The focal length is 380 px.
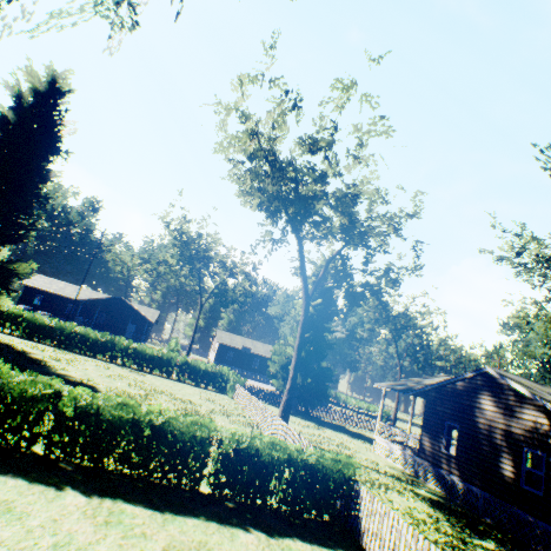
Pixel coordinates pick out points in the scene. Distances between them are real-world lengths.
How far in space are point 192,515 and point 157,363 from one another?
26217 millimetres

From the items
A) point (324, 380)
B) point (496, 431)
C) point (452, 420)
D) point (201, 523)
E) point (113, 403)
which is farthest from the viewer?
point (324, 380)

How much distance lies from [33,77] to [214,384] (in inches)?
1132

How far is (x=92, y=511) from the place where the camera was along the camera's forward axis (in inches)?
324

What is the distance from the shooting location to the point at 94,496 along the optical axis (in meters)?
8.91

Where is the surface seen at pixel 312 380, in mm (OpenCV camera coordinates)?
(3479, 9942, 36904)

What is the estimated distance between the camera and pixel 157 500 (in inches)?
381

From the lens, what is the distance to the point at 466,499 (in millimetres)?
19449

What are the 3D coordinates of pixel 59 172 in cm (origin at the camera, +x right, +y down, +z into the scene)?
(-1683, -807, 2837)

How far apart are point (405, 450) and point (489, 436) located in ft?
22.2

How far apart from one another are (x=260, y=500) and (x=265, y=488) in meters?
0.42

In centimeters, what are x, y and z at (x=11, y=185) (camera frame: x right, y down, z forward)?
(-1856, -636, 2555)

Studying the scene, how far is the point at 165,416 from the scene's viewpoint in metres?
10.7

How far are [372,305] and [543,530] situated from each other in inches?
1941

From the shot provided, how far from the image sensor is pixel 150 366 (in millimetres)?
34032

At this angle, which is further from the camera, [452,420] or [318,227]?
[318,227]

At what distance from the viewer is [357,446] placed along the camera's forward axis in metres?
27.9

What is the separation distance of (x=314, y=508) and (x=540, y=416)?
38.8 ft

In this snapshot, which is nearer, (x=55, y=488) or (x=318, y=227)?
(x=55, y=488)

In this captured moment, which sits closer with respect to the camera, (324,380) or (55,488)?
(55,488)

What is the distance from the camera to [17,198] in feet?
83.2

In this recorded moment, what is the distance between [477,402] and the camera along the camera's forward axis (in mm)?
20355

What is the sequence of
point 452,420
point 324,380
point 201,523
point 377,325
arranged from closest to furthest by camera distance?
1. point 201,523
2. point 452,420
3. point 324,380
4. point 377,325
